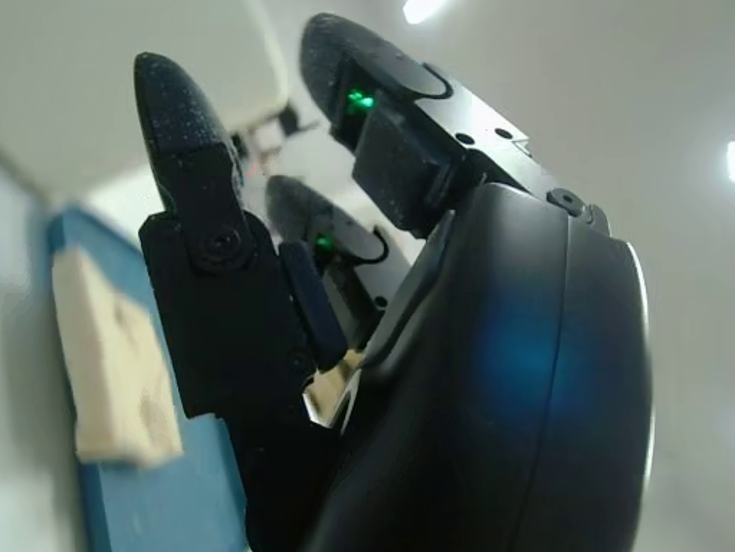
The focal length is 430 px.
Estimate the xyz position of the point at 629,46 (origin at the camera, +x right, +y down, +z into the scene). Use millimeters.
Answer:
(1333, -1171, 2286)

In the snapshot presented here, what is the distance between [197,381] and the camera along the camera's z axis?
0.068 meters

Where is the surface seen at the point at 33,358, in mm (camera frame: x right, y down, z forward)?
(-155, 38, 190)

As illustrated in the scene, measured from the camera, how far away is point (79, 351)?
0.197 metres

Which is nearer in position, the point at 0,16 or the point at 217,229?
the point at 217,229

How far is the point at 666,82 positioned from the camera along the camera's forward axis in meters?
2.200

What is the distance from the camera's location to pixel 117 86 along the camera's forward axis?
223 millimetres

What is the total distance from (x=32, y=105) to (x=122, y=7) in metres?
0.069

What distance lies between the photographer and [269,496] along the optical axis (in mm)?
66

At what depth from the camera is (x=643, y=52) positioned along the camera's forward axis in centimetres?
224.1

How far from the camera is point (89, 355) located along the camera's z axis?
0.197m

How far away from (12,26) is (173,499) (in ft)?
0.847

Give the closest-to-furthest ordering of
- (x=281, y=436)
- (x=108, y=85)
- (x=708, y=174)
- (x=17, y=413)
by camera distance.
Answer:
(x=281, y=436), (x=17, y=413), (x=108, y=85), (x=708, y=174)

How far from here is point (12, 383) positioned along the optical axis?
172 mm

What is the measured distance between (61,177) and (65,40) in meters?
0.074

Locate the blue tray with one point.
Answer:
(169, 522)

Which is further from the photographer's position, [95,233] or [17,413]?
[95,233]

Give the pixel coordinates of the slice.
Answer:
(108, 362)

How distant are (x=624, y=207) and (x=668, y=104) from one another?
23.32 inches
